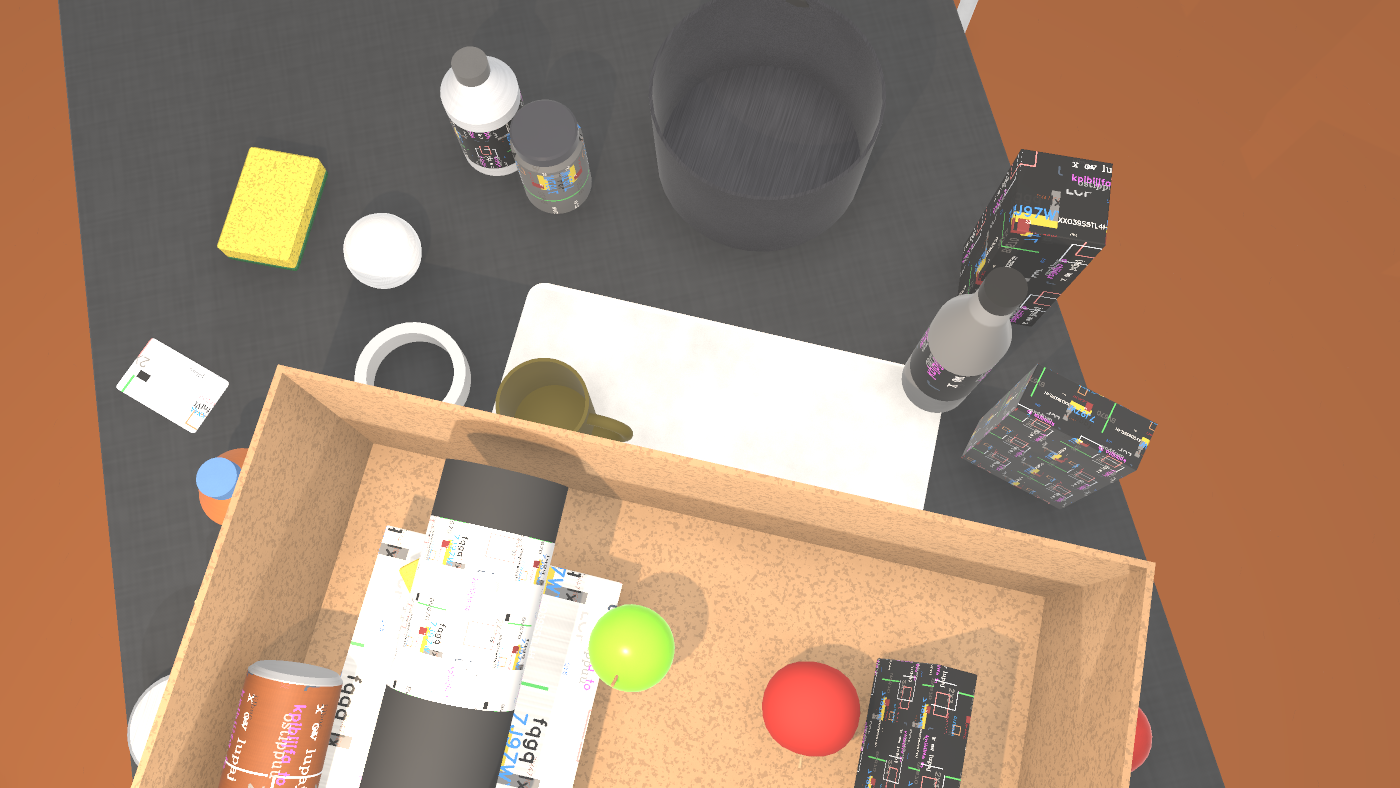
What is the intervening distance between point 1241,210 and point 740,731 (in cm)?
148.8

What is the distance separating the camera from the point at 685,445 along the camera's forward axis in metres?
0.957

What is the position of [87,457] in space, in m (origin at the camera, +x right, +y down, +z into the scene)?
(-1.000, 0.104, 1.784)

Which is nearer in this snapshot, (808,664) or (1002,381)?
(808,664)

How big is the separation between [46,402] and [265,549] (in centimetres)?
128.9

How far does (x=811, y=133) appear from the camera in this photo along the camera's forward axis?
103.3cm

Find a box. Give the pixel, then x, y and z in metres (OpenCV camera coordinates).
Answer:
(1040,227), at (0.252, -0.123, 0.810)

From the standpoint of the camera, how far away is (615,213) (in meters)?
1.015

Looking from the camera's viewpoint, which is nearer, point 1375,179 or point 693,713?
point 693,713

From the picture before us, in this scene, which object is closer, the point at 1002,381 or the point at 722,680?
the point at 722,680

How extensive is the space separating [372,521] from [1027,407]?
1.792ft

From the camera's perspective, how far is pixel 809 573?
0.925 meters

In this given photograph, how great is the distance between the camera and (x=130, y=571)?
92.7cm

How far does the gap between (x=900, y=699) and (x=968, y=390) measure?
10.04 inches

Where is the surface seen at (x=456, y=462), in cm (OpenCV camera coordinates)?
(-16.5, 4.6, 73.9)

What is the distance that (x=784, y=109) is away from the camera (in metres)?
1.040

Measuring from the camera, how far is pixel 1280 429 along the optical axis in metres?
1.801

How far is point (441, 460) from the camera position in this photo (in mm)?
950
